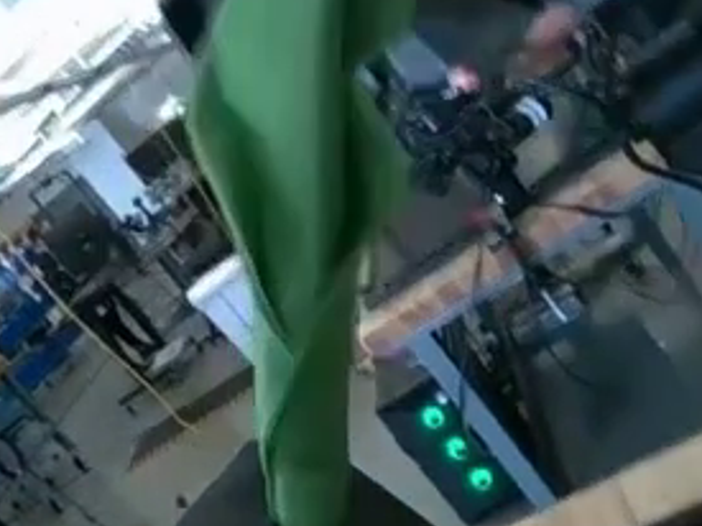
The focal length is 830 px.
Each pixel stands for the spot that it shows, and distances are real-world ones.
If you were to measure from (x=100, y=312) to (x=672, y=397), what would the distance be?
4.545 metres

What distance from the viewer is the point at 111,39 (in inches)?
211.96

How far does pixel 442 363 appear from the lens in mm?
1869

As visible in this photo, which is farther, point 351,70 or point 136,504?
point 136,504

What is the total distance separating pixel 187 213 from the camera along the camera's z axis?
235.03 inches

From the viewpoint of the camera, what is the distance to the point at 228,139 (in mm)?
101

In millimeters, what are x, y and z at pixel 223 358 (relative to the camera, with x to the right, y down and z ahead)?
(-897, 667, 5675)

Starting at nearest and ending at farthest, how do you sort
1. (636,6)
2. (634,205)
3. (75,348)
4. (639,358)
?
(636,6)
(634,205)
(639,358)
(75,348)

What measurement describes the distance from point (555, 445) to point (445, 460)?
292mm

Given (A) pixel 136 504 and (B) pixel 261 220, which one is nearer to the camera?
(B) pixel 261 220

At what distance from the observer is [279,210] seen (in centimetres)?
9.7

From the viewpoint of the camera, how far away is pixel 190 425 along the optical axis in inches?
196.16

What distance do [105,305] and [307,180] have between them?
6042 mm

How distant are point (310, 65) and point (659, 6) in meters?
0.454

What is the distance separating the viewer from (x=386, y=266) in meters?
2.106

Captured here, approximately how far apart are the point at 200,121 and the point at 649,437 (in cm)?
219.3

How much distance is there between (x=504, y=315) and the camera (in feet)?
9.249

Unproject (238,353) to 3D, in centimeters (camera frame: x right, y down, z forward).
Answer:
(-77.3, 61.7, 555.6)

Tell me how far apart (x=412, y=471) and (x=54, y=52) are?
12.275 ft

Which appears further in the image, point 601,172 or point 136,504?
point 136,504

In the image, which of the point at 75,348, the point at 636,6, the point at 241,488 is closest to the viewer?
the point at 241,488

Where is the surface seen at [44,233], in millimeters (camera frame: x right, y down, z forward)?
(-2119, -210, 5514)

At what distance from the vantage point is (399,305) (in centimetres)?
182.9
